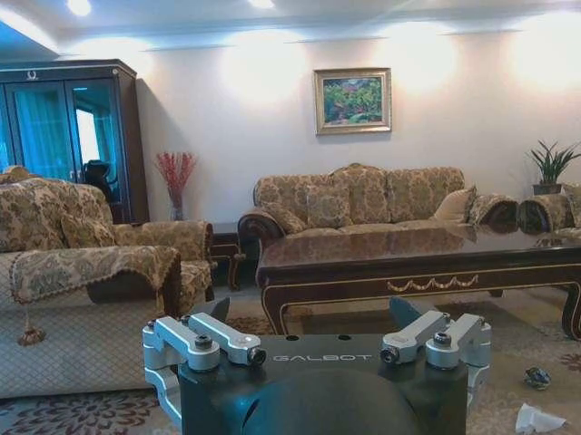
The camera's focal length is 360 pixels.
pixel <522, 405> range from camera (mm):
1368
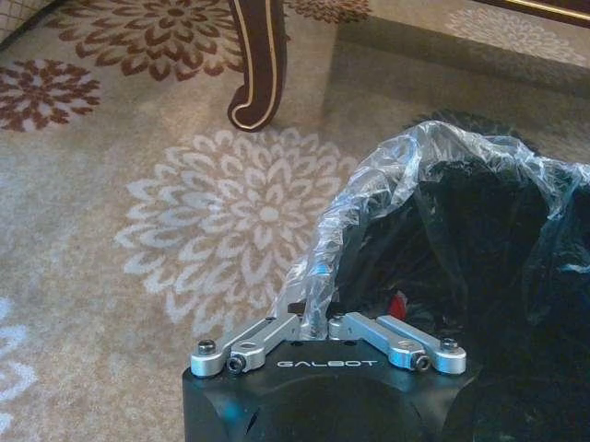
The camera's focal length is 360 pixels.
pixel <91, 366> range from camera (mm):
430
